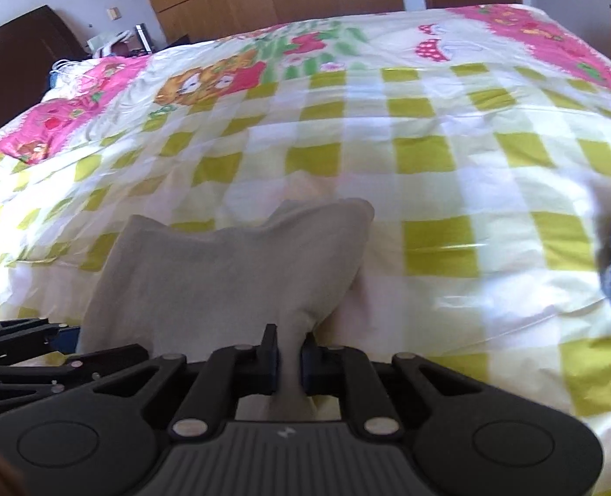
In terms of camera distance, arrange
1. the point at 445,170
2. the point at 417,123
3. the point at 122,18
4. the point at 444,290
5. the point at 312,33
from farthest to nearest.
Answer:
the point at 122,18, the point at 312,33, the point at 417,123, the point at 445,170, the point at 444,290

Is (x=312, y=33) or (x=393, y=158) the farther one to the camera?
(x=312, y=33)

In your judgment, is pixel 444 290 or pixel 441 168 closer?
pixel 444 290

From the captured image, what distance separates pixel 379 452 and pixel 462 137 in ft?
1.072

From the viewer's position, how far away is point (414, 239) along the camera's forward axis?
23.7 cm

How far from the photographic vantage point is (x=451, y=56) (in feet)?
1.465

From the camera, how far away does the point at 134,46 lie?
1.319 m

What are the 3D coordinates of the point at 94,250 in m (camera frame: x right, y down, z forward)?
(-0.235, 0.001, 0.310)

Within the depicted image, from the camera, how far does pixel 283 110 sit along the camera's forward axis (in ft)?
1.381

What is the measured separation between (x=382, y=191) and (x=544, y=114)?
0.793 feet

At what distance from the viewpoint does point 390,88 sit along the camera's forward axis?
407 mm

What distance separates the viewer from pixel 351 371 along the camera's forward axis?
0.268 ft

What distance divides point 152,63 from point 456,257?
46.90 inches

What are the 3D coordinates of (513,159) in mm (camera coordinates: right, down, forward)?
(201, -86, 258)

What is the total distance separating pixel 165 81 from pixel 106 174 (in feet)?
1.585

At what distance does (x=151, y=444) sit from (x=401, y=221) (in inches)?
9.31

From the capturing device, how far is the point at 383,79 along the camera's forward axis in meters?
0.426

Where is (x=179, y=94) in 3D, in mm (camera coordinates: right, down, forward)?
(-282, -353, 645)

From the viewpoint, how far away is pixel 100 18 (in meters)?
1.236

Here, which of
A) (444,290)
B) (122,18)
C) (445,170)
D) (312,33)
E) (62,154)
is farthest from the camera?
(122,18)

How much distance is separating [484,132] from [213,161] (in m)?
0.308

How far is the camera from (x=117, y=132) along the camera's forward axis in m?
0.594

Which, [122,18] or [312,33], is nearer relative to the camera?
[312,33]
